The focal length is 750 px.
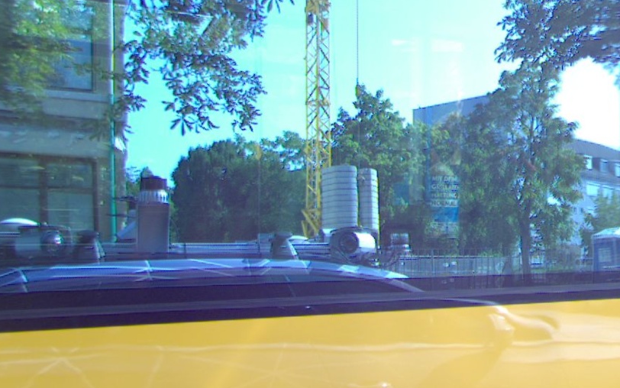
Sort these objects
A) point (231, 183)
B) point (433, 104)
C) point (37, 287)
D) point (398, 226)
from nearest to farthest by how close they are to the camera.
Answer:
point (231, 183) → point (398, 226) → point (37, 287) → point (433, 104)

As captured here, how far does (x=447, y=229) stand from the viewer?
7.39ft

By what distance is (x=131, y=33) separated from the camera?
4053 mm

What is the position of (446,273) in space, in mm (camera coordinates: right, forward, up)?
(404, 2202, -225)

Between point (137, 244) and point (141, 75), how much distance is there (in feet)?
2.69

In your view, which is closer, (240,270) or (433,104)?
(240,270)

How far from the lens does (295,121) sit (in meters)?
1.56

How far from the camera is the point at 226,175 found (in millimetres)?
1560

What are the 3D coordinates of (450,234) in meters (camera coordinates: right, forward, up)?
(0.39, 2.08, -0.11)

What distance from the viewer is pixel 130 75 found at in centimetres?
409

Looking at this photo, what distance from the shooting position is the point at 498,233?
205 cm

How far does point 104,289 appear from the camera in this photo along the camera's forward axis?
390 centimetres

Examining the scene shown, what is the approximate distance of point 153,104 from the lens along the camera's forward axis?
4.05 m

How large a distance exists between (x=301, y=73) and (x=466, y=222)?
716mm

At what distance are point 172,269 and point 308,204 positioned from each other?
2.55 meters

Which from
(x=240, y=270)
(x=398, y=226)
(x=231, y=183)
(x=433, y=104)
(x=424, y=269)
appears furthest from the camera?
(x=433, y=104)

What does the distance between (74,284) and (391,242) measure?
1.99 metres

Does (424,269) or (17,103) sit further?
(424,269)

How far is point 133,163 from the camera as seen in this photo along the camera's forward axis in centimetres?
405

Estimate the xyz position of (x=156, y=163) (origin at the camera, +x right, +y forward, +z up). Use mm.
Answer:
(-759, 4074, 145)

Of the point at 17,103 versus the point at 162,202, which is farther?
the point at 162,202

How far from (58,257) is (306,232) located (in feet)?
8.65

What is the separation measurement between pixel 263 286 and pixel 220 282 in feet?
0.79
